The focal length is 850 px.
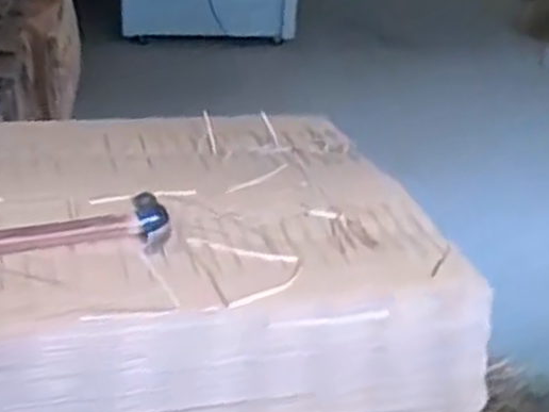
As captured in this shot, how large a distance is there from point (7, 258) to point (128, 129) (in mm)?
305

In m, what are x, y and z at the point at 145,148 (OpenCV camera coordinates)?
(-0.159, -0.072, 1.064)

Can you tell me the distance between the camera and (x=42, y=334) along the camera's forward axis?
0.709 m

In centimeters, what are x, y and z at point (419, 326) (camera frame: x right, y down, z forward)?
(14.0, 11.5, 81.7)

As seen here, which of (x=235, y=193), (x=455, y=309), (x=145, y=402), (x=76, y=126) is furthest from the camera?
(x=76, y=126)

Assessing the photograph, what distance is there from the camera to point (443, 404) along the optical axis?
846 mm

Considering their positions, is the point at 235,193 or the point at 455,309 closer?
the point at 455,309

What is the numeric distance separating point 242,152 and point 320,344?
0.341m

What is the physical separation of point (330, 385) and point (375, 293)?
97mm

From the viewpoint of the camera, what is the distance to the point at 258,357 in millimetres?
780

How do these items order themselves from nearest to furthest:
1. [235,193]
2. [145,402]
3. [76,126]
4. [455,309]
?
[145,402] → [455,309] → [235,193] → [76,126]

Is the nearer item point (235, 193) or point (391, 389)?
point (391, 389)

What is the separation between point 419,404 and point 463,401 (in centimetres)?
4.9

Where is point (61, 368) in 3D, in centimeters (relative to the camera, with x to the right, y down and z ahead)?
(-17.6, 13.5, 72.6)

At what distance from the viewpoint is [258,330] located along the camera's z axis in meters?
0.768

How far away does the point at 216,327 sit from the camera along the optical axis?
75.5 cm

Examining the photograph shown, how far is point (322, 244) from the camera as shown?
2.895 ft

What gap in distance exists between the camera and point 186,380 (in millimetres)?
768

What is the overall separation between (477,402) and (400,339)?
118mm

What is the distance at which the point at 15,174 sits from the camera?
0.935 meters

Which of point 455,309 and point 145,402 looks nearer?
point 145,402

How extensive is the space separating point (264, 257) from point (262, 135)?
10.90 inches

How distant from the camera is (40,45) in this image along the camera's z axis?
2.619 metres
